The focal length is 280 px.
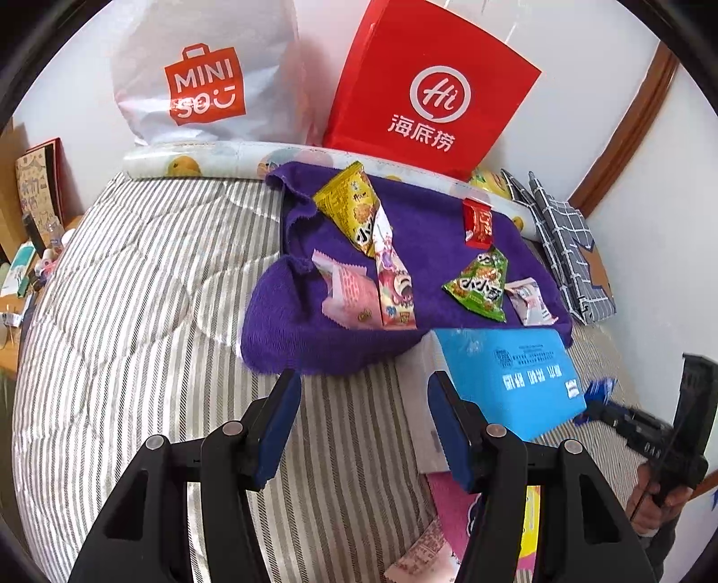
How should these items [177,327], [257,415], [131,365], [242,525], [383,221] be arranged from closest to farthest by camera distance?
1. [242,525]
2. [257,415]
3. [131,365]
4. [177,327]
5. [383,221]

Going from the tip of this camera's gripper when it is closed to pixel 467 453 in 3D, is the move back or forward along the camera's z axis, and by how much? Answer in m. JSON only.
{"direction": "back", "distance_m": 0.063}

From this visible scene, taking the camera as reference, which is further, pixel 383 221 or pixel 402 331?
pixel 383 221

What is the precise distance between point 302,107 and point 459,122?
208 mm

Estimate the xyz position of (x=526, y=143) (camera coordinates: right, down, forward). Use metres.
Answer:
(0.356, -0.356, 0.453)

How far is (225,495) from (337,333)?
0.388 feet

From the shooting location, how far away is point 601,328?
1.295 feet

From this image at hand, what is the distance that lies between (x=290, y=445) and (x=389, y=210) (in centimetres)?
26.9

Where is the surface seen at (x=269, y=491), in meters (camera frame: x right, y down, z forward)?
(-0.055, 0.108, 0.126)

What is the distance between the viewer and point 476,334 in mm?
170

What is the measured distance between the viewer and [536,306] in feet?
0.920

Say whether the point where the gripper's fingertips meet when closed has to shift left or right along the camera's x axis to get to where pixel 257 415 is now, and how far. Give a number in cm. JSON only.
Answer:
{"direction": "left", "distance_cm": 3.5}

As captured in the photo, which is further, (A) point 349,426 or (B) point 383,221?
(B) point 383,221

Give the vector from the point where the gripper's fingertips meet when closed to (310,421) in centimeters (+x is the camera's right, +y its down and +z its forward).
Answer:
(-3.4, 3.8, 3.1)

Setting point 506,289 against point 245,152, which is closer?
point 245,152

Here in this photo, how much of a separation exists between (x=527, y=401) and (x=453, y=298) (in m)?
0.135

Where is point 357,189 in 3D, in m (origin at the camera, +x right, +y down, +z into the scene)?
(-0.007, -0.105, 0.233)

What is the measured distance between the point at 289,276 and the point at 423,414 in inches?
4.92

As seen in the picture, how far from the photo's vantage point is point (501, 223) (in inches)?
14.53

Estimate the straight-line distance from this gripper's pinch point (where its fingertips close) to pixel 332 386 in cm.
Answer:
5.7

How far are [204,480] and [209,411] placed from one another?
0.355 feet

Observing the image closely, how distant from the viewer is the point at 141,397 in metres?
0.126

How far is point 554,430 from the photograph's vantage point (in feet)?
0.710

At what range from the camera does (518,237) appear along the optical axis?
1.182 feet

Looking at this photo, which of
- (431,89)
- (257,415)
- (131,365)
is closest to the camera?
(257,415)

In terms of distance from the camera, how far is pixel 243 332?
160 mm

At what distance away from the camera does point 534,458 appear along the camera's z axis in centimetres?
6.2
